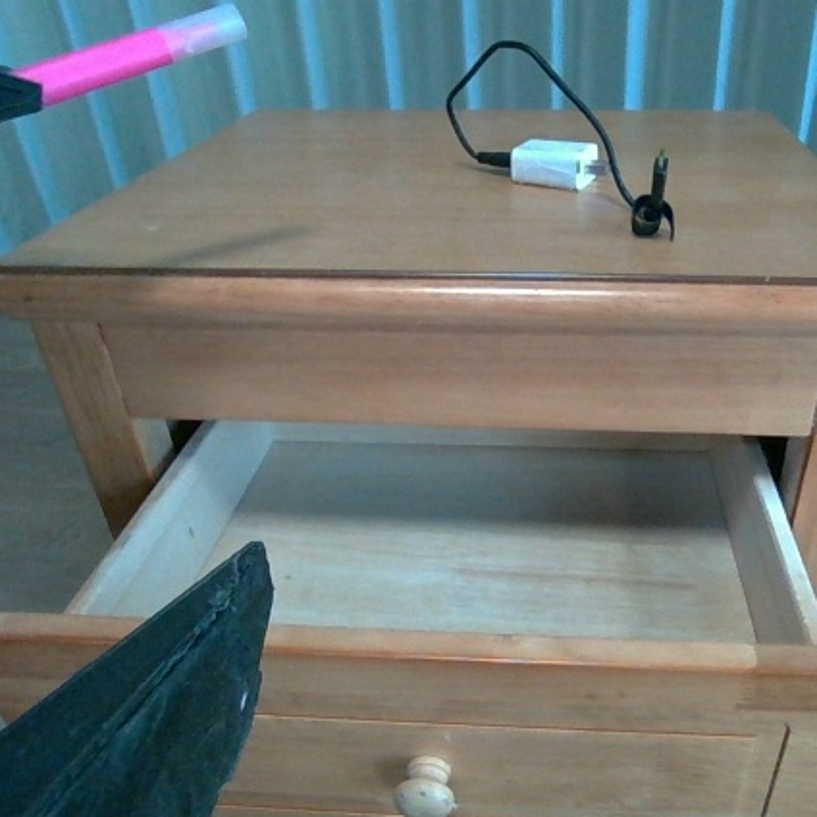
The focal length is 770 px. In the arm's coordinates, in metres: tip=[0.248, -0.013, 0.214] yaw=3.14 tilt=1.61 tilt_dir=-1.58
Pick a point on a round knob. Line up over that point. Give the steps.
Round knob: pixel (424, 796)
Going straight down, the gripper lands: below the image
Gap right in the image ~ -0.049 m
Gap up in the image ~ 0.115 m
Image right, in the arm's axes = (cos(yaw), sin(yaw)) = (cos(3.14), sin(3.14)) = (-1.000, 0.002)
Image up, in the arm's axes = (-sin(yaw), cos(yaw)) = (-0.002, -1.000)
Move = gap right * image right + gap up * image up = -0.049 * (-1.000, 0.002) + 0.115 * (-0.002, -1.000) = (0.049, -0.115) m
Target = tip + move = (0.248, -0.013) + (0.049, -0.115) = (0.297, -0.128) m
Distance to move = sqrt(0.049**2 + (-0.115)**2) = 0.125 m
Already lined up (within 0.02 m)? 0.125 >= 0.02, so no
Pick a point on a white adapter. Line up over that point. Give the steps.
White adapter: pixel (561, 164)
Going straight down, the gripper lands: below the image
Gap right in the image ~ 0.023 m
Gap up in the image ~ 0.404 m
Image right, in the arm's axes = (cos(yaw), sin(yaw)) = (cos(3.14), sin(3.14)) = (-1.000, 0.002)
Image up, in the arm's axes = (-sin(yaw), cos(yaw)) = (-0.002, -1.000)
Move = gap right * image right + gap up * image up = 0.023 * (-1.000, 0.002) + 0.404 * (-0.002, -1.000) = (-0.024, -0.404) m
Target = tip + move = (0.248, -0.013) + (-0.024, -0.404) = (0.224, -0.417) m
Distance to move = sqrt((-0.024)**2 + (-0.404)**2) = 0.405 m
Already lined up (within 0.02 m)? 0.405 >= 0.02, so no
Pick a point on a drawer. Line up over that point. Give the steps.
Drawer: pixel (575, 617)
Going straight down, the gripper lands: below the image
Gap right in the image ~ 0.022 m
Gap up in the image ~ 0.246 m
Image right, in the arm's axes = (cos(yaw), sin(yaw)) = (cos(3.14), sin(3.14)) = (-1.000, 0.002)
Image up, in the arm's axes = (-sin(yaw), cos(yaw)) = (-0.002, -1.000)
Move = gap right * image right + gap up * image up = 0.022 * (-1.000, 0.002) + 0.246 * (-0.002, -1.000) = (-0.022, -0.246) m
Target = tip + move = (0.248, -0.013) + (-0.022, -0.246) = (0.226, -0.259) m
Distance to move = sqrt((-0.022)**2 + (-0.246)**2) = 0.247 m
Already lined up (within 0.02 m)? 0.247 >= 0.02, so no
